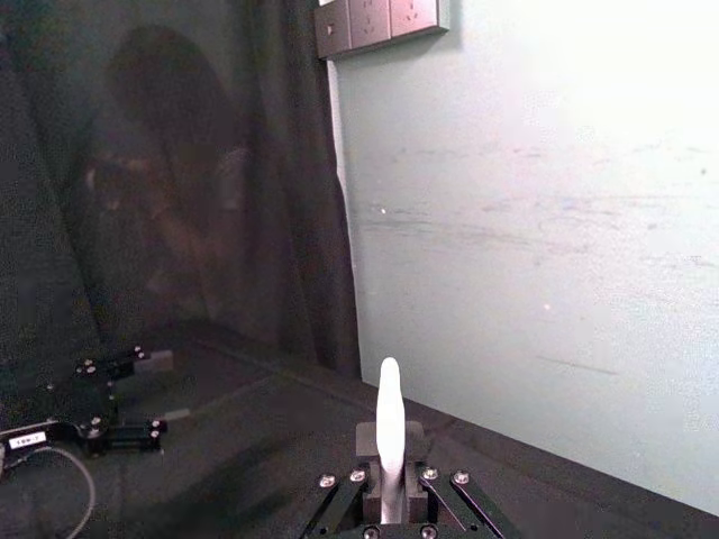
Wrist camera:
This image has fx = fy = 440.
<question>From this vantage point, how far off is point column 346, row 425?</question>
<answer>About 497 mm</answer>
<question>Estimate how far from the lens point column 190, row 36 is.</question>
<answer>About 747 mm</answer>
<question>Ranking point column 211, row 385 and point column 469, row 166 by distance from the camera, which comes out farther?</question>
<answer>Point column 469, row 166</answer>
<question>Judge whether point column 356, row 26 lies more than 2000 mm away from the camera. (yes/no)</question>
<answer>No</answer>
